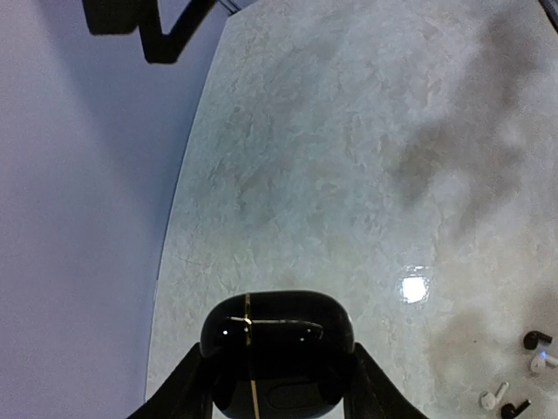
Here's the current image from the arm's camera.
<question>ok so point (511, 218) and point (51, 378), which one is further away from the camera in this shot</question>
<answer>point (51, 378)</answer>
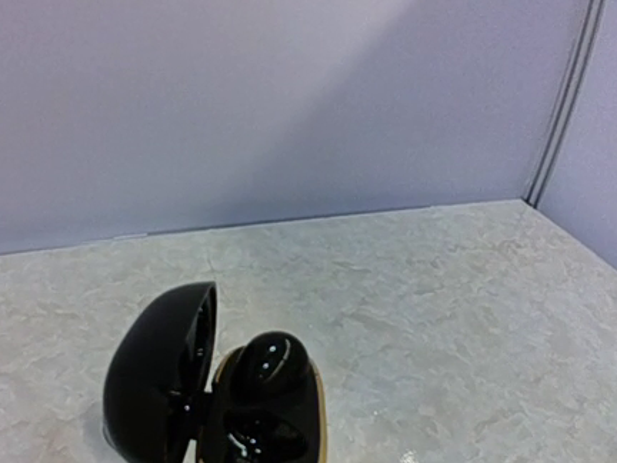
<question>ok so point (176, 145) and point (119, 383), which one is further away from the camera in this shot</question>
<answer>point (176, 145)</answer>
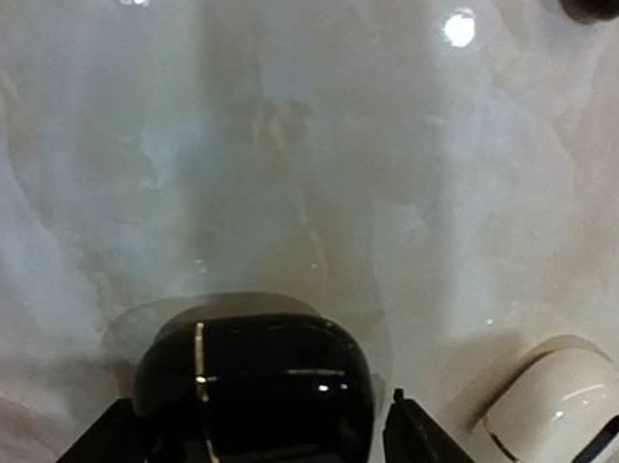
<question>ok so point (195, 189) and point (614, 317), which one is further away from the camera in this shot</question>
<answer>point (614, 317)</answer>
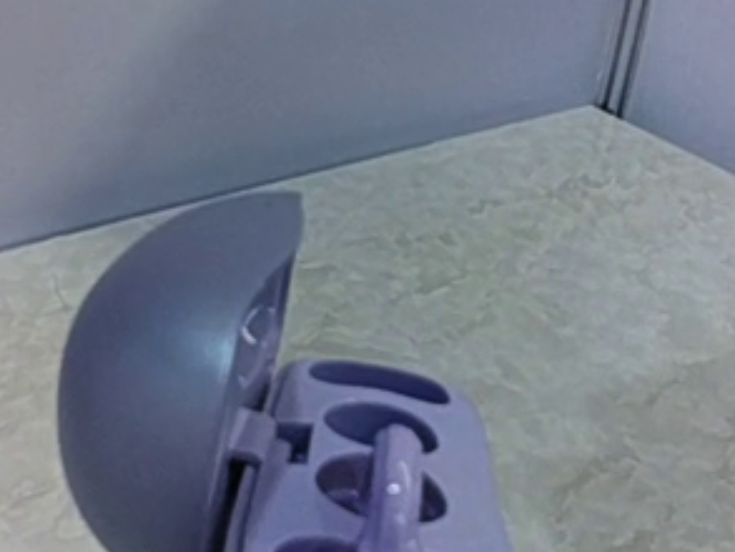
<question>ok so point (23, 89) and point (550, 488), which one is further away from the camera in this shot</question>
<answer>point (23, 89)</answer>
